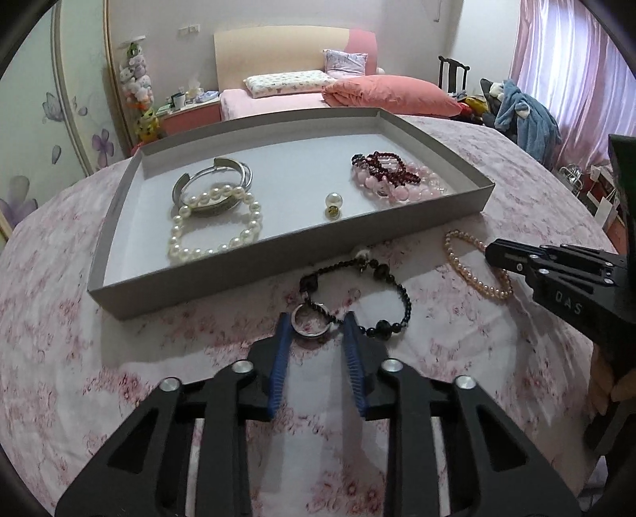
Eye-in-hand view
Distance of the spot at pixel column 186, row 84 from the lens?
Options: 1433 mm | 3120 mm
1433 mm
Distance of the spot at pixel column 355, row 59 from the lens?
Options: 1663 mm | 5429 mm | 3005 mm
1663 mm
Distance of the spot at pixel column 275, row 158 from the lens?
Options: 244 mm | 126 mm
244 mm
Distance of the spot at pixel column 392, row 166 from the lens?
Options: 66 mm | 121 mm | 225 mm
225 mm
